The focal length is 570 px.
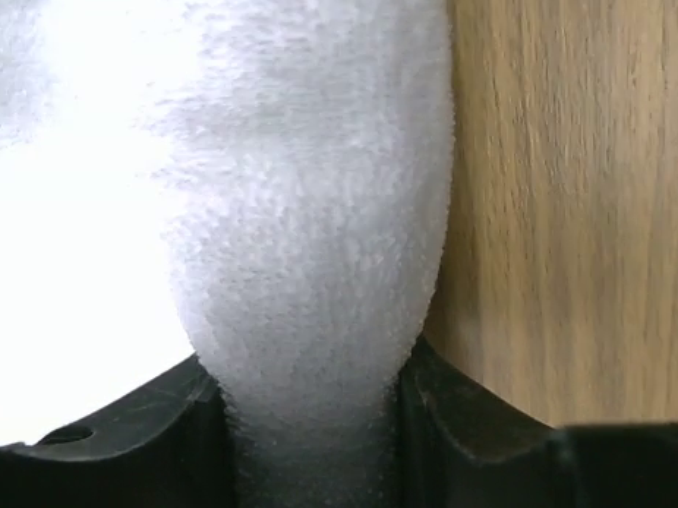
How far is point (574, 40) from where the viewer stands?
4.69 inches

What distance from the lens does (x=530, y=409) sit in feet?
0.526

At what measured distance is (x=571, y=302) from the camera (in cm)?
14.4

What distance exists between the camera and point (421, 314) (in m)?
0.109

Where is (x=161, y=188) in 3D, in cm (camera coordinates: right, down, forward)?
(-2.7, -1.0, 8.7)

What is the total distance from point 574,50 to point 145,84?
0.288 feet

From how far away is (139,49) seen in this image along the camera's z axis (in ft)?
0.270

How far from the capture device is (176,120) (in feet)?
0.274

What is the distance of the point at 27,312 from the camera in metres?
0.175

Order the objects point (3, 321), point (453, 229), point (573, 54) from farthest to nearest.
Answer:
point (3, 321), point (453, 229), point (573, 54)

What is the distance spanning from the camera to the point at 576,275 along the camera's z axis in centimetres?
14.1

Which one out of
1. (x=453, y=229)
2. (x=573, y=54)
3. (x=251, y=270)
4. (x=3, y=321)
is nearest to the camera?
(x=251, y=270)

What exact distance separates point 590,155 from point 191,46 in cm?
9.1

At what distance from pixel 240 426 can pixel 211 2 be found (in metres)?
0.069

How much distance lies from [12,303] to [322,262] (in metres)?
0.128

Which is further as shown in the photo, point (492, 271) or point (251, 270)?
point (492, 271)

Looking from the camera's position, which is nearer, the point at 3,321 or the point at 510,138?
the point at 510,138

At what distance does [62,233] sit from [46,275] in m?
0.017

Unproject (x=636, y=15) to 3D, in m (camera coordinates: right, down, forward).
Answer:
(0.060, -0.048, 0.115)

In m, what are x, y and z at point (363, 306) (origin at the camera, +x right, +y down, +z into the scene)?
(0.004, 0.009, 0.097)

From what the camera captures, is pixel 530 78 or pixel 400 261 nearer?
pixel 400 261

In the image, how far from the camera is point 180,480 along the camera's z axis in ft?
0.244
